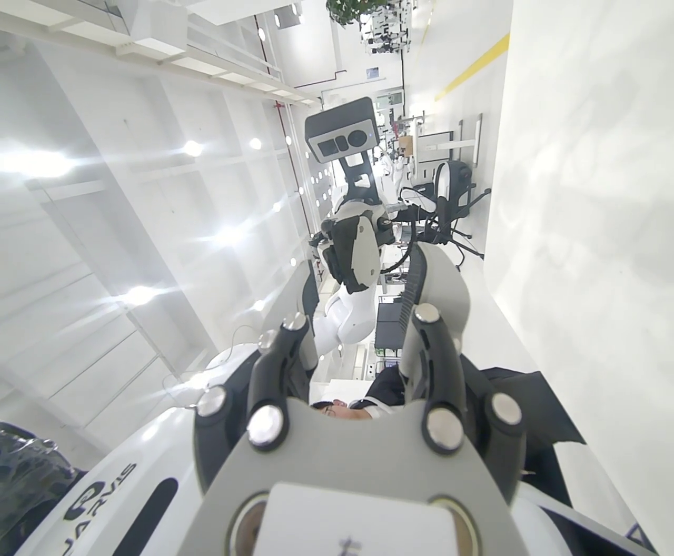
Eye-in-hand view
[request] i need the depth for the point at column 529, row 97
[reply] The depth is 32.2 cm.
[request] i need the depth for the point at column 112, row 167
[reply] The depth is 332.5 cm.
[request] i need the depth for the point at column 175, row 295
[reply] The depth is 392.5 cm.
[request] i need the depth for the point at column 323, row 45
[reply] The depth is 560.1 cm.
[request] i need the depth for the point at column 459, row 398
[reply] The depth is 6.4 cm.
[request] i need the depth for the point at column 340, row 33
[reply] The depth is 550.7 cm.
